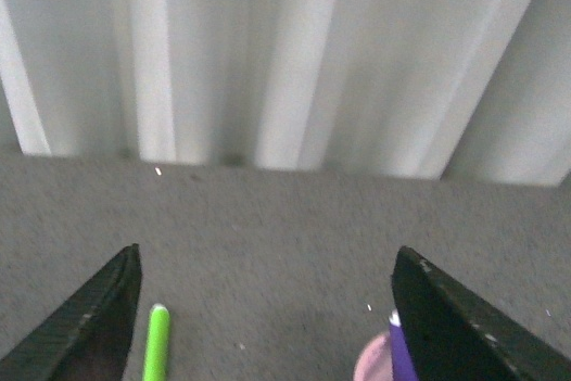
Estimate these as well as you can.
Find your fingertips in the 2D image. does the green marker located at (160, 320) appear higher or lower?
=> lower
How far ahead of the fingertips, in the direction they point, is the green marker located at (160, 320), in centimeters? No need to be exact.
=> 17 cm
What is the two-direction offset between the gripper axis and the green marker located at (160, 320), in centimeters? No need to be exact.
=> left by 6 cm / down by 21 cm
